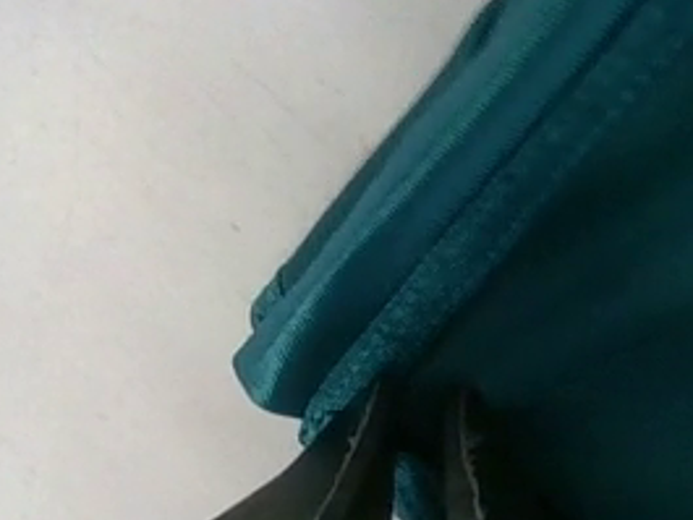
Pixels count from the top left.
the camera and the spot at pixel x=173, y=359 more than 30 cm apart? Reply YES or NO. NO
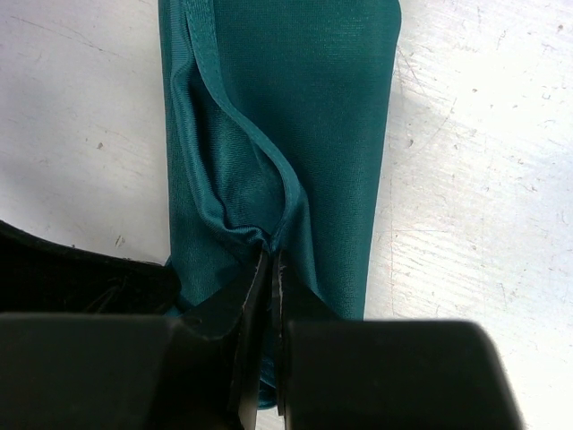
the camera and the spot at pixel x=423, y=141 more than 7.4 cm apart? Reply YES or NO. YES
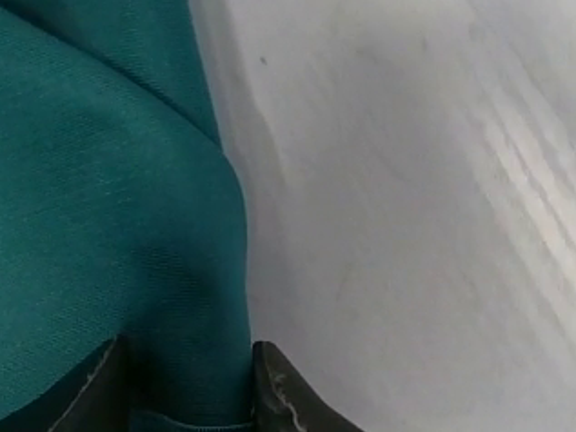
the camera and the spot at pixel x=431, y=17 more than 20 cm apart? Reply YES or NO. NO
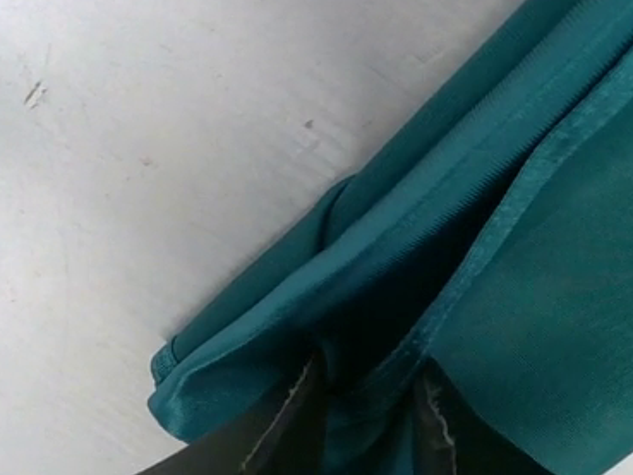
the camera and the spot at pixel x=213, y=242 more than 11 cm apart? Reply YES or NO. YES
